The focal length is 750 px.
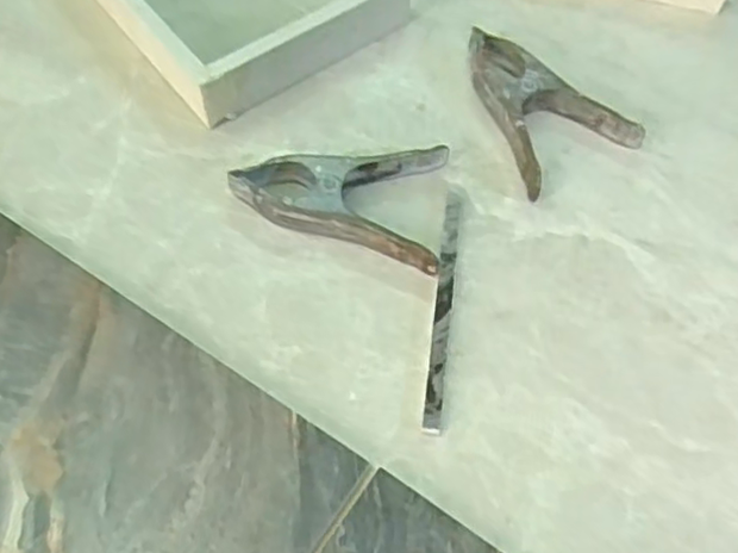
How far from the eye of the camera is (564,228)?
1.884 ft

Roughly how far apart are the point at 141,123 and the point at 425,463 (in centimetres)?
35.3

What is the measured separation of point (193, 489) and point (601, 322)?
300 mm

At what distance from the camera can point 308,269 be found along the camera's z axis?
54.9 centimetres

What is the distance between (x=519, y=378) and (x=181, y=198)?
285 mm

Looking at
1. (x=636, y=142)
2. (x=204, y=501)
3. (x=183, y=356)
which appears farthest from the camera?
(x=636, y=142)

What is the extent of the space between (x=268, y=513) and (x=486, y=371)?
0.562 ft

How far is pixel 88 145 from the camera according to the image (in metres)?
0.598

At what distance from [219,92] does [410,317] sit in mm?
235

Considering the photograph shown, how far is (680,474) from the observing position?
0.479 metres

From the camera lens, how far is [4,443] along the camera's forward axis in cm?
47.4

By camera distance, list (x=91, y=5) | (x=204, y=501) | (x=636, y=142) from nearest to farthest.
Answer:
(x=204, y=501)
(x=636, y=142)
(x=91, y=5)

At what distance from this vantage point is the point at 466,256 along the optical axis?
0.557m

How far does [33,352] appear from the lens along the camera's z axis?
19.98 inches

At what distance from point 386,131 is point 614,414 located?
11.18 inches

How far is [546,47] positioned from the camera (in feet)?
2.184

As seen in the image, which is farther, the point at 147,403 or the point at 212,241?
the point at 212,241

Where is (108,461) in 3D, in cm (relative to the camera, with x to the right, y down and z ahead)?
(-16.2, 11.6, 46.9)

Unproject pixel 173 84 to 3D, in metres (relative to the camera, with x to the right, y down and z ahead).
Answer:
(-0.163, -0.160, 0.626)

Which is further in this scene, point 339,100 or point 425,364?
point 339,100

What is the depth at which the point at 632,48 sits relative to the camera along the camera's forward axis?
668mm

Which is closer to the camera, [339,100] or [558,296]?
[558,296]

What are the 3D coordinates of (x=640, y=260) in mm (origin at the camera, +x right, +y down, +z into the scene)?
(203, -12, 560)
